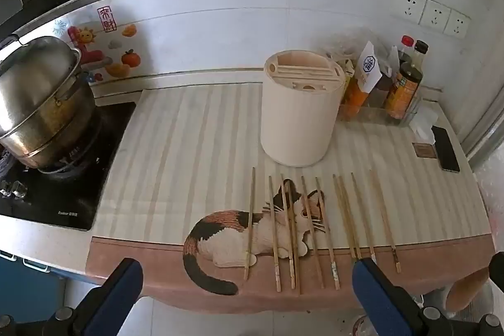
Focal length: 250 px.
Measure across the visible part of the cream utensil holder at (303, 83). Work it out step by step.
Physical span ~ 13.6 cm
Edge pixels: (261, 104), (337, 113)
Span in pixels = sqrt((337 - 261)**2 + (113 - 104)**2) = 77 px
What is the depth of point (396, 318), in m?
0.07
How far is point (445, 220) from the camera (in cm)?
44.0
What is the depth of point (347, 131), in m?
0.57
